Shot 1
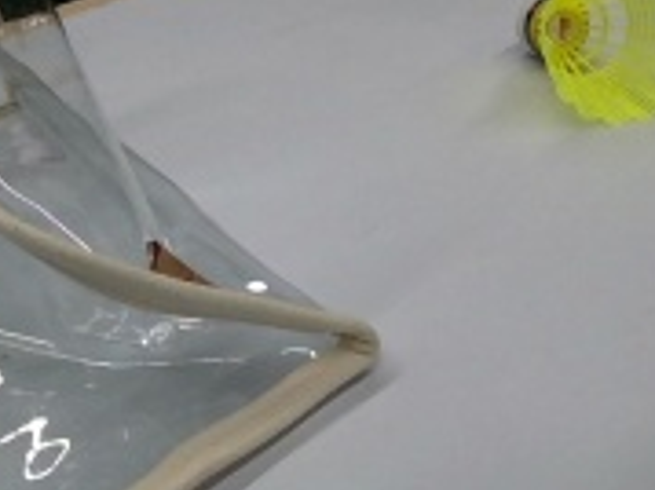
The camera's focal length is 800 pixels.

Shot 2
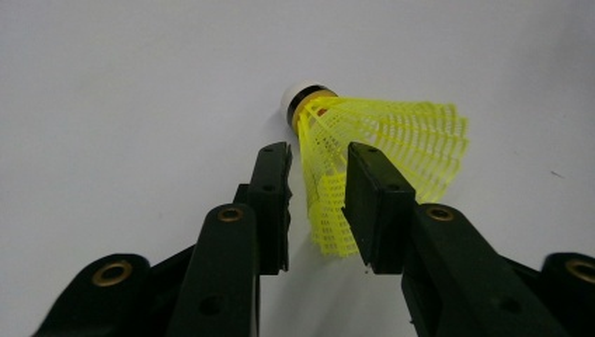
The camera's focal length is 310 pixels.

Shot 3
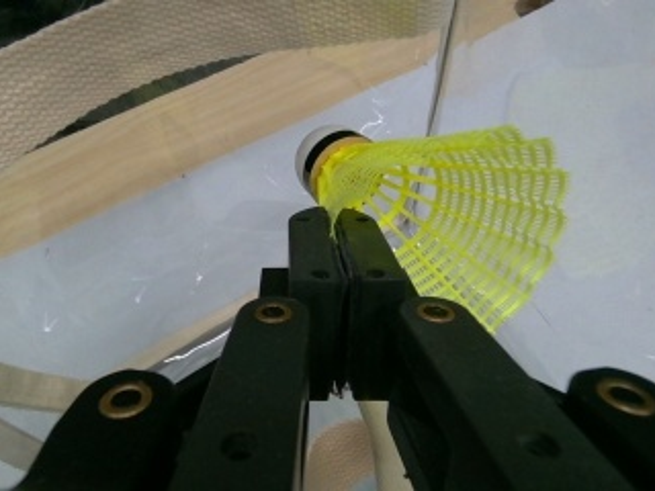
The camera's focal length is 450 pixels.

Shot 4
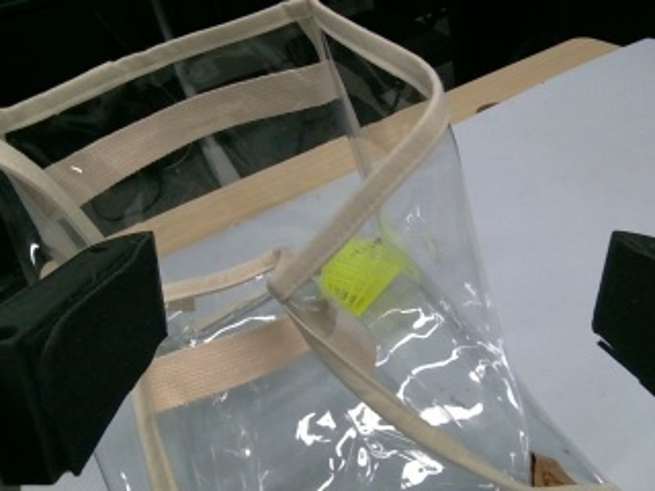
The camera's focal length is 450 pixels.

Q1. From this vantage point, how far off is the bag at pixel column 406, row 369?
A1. approximately 11.6 inches

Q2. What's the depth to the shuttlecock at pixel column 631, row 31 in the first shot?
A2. approximately 11.6 inches

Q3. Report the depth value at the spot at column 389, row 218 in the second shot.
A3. approximately 2.9 inches

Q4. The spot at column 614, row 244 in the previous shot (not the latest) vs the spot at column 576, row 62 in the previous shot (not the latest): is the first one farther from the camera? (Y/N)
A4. N

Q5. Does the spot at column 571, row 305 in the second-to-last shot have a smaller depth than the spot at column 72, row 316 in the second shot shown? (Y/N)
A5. N

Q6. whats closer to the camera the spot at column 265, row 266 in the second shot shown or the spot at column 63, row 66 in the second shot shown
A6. the spot at column 265, row 266 in the second shot shown

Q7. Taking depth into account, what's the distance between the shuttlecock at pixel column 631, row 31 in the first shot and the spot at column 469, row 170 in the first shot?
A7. approximately 3.4 inches

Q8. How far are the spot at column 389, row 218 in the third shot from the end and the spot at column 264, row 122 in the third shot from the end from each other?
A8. approximately 4.0 inches

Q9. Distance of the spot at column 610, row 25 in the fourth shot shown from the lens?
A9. approximately 46.5 inches

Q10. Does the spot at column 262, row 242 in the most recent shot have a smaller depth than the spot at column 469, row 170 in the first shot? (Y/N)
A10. N

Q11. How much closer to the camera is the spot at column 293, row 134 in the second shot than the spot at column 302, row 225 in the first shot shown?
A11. 3.9 inches

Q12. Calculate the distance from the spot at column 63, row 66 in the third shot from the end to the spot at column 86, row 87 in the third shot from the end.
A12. approximately 1.1 inches

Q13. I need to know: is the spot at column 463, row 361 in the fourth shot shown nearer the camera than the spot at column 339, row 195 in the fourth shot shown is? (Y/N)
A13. Y

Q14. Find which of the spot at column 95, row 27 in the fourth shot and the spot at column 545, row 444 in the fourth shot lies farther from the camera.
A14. the spot at column 95, row 27 in the fourth shot

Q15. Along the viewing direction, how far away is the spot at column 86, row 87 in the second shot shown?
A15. approximately 6.9 inches

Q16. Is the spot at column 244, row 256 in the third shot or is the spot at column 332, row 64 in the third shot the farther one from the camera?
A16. the spot at column 332, row 64 in the third shot

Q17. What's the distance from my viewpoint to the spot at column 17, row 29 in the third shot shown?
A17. approximately 53.0 inches

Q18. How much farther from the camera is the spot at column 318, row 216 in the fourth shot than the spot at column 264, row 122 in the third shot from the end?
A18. 10.3 inches

